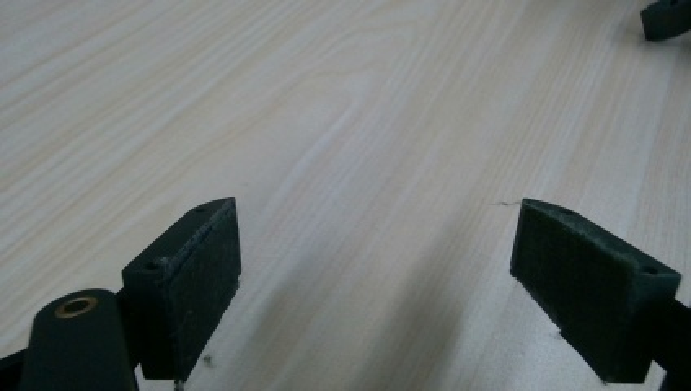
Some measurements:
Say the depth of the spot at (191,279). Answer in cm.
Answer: 7.1 centimeters.
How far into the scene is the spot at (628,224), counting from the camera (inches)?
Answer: 5.4 inches.
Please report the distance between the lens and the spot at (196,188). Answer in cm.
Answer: 14.1 centimeters.
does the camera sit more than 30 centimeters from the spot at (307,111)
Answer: No.
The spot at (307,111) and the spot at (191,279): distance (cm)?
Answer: 10.6 centimeters.
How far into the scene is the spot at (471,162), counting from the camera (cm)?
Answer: 15.0 centimeters.
